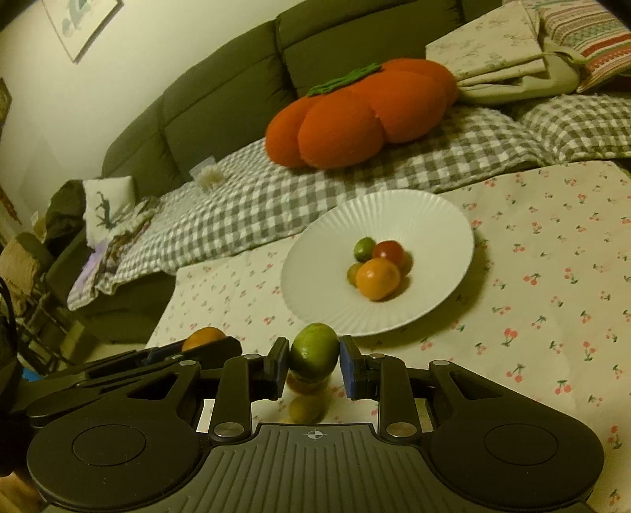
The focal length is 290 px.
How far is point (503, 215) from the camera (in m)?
0.30
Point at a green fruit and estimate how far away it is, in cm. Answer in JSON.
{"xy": [314, 351], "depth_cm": 12.5}
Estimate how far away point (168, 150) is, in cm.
105.3
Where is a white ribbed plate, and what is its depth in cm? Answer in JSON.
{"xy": [424, 221], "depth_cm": 31.9}
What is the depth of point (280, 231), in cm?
46.8
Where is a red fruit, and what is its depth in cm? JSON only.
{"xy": [391, 250], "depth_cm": 30.0}
